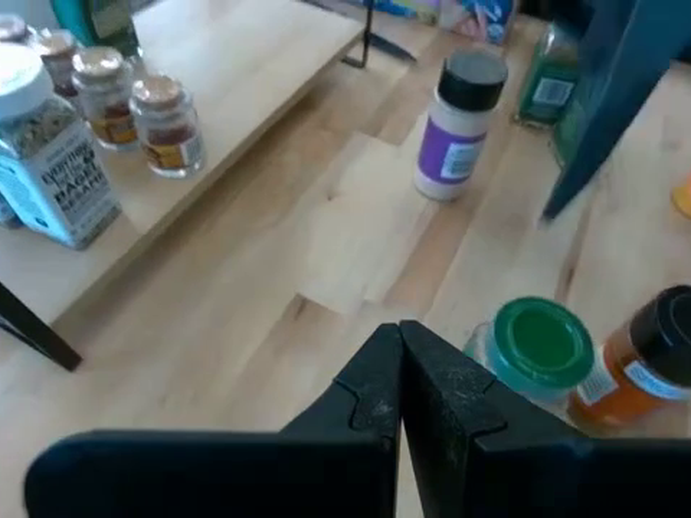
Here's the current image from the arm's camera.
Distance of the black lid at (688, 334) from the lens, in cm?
20.9 cm

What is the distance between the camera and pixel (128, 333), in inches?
12.0 in

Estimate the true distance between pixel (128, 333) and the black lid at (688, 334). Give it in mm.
315 mm

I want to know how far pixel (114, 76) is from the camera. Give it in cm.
30.2 cm

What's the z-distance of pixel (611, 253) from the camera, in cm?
37.4 cm

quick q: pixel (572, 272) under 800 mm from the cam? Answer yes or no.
Yes

